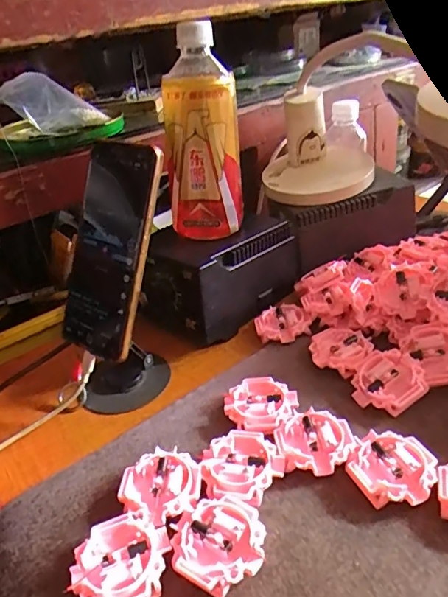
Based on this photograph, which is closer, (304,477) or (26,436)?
(304,477)

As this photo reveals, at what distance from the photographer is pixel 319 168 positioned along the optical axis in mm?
579

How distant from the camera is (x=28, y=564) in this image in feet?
0.945

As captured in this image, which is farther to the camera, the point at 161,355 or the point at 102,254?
the point at 161,355

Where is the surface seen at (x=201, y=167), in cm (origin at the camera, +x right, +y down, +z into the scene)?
(-2.1, -12.0, 43.5)

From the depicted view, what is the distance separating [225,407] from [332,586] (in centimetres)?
14.6

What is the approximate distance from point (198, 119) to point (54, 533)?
1.115 feet

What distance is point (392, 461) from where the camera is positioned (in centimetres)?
30.5

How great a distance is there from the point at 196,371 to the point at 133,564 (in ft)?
0.609

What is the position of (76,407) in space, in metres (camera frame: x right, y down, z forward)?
(-0.126, 0.093, 0.405)

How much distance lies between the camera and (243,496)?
297mm

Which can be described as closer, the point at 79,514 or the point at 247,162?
the point at 79,514

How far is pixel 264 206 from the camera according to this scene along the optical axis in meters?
0.623

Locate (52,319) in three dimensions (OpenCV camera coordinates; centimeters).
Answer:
(-18.9, 2.3, 52.4)

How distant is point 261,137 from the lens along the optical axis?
2.017ft

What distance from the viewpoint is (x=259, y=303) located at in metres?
0.492

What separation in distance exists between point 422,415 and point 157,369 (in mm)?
229

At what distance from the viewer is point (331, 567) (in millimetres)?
266

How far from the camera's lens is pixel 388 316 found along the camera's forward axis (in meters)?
0.428

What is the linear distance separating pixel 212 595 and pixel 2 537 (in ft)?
0.477

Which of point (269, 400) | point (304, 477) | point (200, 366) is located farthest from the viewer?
point (200, 366)

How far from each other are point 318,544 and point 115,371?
9.05 inches

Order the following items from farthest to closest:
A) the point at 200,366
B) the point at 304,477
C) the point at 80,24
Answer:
the point at 80,24 → the point at 200,366 → the point at 304,477
